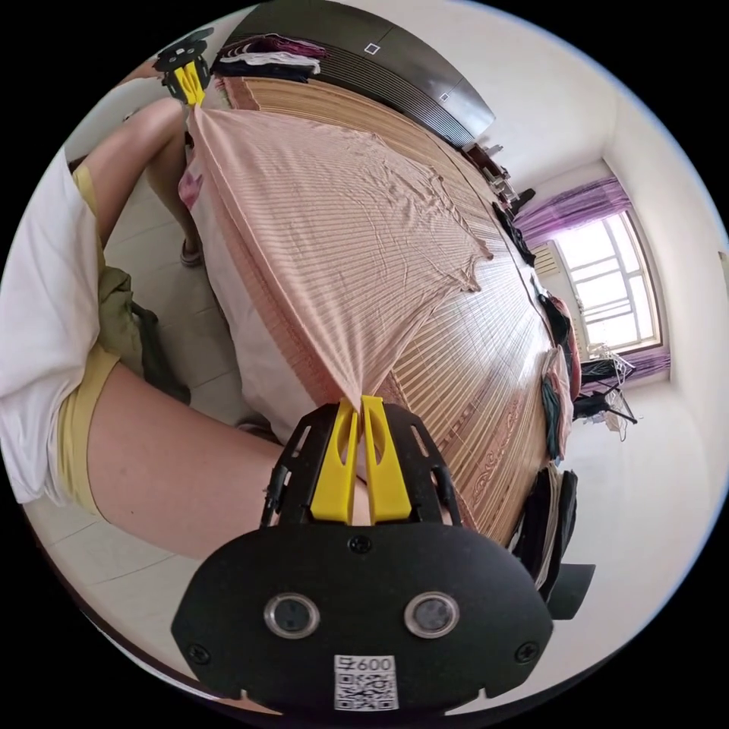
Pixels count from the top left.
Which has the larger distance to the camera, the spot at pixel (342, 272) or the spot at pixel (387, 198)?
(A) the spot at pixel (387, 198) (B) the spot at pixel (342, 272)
A
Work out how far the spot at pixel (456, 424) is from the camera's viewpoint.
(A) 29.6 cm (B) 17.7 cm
A
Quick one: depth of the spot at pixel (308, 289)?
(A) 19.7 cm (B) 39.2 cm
A
